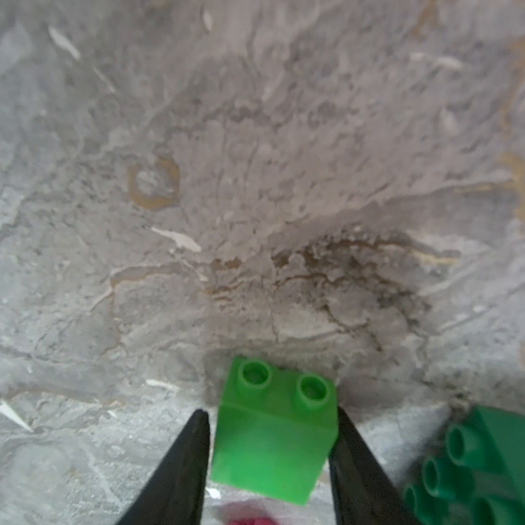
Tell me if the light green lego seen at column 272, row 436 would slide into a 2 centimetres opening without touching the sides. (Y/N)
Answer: N.
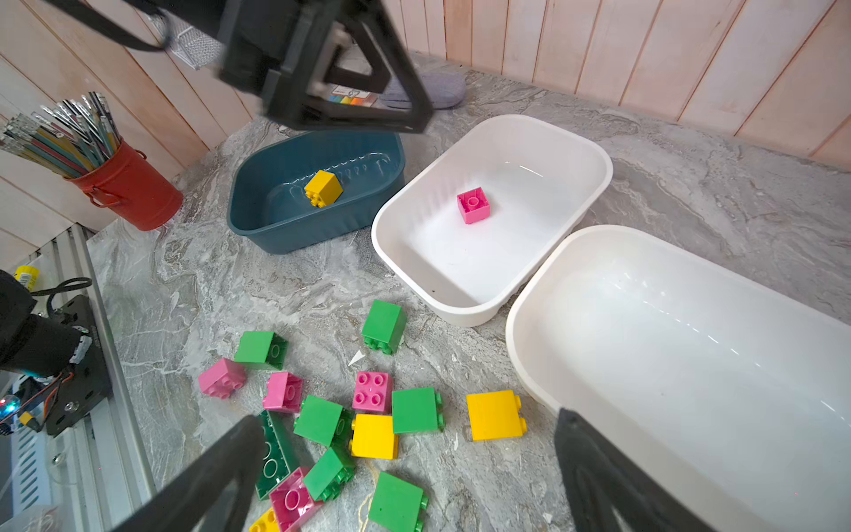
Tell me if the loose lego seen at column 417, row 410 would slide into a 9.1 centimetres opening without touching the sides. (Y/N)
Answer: Y.
